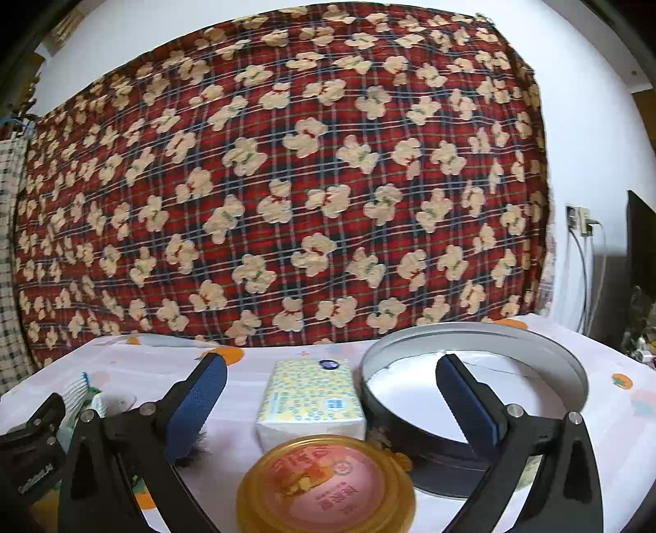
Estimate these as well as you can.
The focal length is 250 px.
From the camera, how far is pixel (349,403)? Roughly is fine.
21 cm
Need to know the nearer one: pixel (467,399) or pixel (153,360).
pixel (467,399)
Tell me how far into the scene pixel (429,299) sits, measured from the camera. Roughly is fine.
48 cm
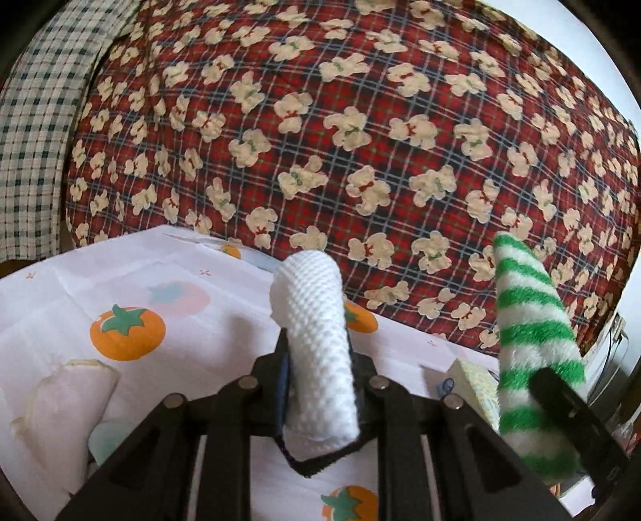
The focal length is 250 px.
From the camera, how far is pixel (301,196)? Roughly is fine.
38 cm
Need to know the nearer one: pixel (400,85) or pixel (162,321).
pixel (162,321)
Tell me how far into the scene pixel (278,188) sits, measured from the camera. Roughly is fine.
38 cm
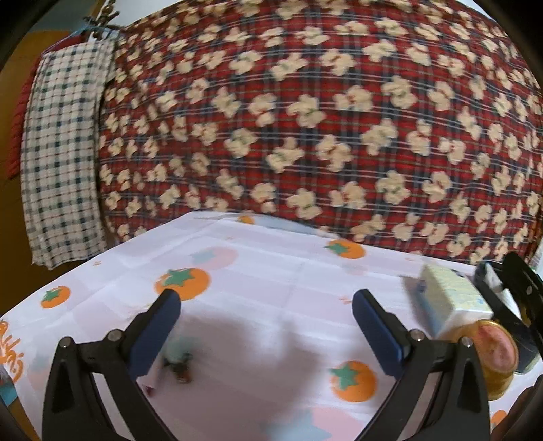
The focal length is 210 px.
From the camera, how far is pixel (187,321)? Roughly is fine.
21 cm
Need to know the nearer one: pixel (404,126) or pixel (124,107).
pixel (404,126)
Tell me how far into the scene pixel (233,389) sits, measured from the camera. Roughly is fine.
14 cm
